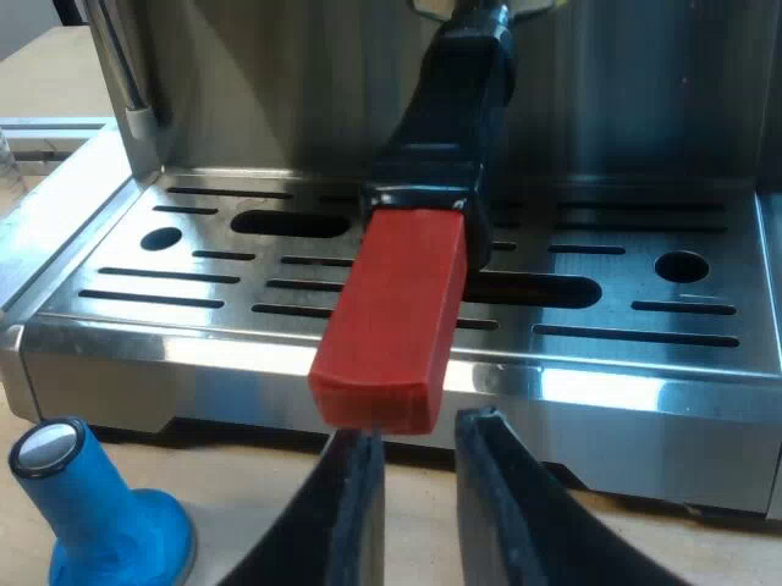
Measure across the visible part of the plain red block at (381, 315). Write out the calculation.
Actual size ≈ 2.2 cm
Edges: (336, 307), (454, 330)
Size in pixels = √((454 - 336)² + (330 - 307)²) = 120 px
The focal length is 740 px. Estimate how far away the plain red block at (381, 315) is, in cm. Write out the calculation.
Depth = focal length · actual size / size in pixels = 740 · 2.2 / 120 = 13.6 cm
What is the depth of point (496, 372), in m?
0.253
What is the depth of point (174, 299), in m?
0.306
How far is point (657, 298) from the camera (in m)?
0.266
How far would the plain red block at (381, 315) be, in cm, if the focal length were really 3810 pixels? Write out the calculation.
Depth = focal length · actual size / size in pixels = 3810 · 2.2 / 120 = 69.8 cm
